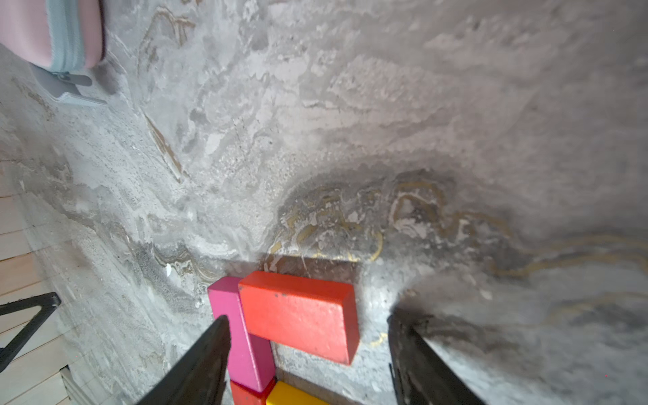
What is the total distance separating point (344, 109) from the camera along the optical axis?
90mm

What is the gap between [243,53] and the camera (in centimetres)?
10.7

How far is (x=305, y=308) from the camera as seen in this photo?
0.335 ft

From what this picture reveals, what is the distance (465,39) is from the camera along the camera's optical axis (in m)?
0.068

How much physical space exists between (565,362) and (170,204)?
21.1 cm

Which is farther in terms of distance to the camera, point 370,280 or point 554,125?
point 370,280

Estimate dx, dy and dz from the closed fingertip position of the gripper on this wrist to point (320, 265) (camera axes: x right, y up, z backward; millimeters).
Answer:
(4, 21, -17)

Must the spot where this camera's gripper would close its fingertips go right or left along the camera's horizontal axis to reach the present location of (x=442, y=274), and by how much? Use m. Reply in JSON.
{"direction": "right", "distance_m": 0.049}

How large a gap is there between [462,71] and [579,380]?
9.9 cm

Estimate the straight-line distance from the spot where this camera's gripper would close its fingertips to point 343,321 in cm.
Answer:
1.3

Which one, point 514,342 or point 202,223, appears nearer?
point 514,342

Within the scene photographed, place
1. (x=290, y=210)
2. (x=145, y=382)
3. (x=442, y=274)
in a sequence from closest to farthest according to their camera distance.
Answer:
(x=442, y=274), (x=290, y=210), (x=145, y=382)

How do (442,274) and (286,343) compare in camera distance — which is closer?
(442,274)

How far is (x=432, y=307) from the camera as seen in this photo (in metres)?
0.090

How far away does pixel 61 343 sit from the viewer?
49.0 cm

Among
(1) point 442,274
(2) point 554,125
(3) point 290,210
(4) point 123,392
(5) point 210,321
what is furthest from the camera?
(4) point 123,392

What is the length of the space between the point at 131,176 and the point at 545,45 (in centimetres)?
24.5

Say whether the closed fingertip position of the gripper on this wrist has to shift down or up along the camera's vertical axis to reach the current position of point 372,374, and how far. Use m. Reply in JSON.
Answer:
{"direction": "down", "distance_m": 0.030}

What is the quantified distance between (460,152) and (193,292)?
7.56 inches

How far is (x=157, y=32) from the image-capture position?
0.433ft

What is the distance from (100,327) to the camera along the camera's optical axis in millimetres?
324

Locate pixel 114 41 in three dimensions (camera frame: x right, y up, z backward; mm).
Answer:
(-133, 100, -153)

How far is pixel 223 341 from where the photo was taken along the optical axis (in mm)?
87

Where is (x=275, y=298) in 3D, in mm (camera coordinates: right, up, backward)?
(-17, -45, -111)

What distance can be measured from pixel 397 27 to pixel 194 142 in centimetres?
11.9

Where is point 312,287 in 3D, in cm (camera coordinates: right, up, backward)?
(0.1, -3.9, -10.7)

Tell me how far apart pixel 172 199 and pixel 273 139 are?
0.101 meters
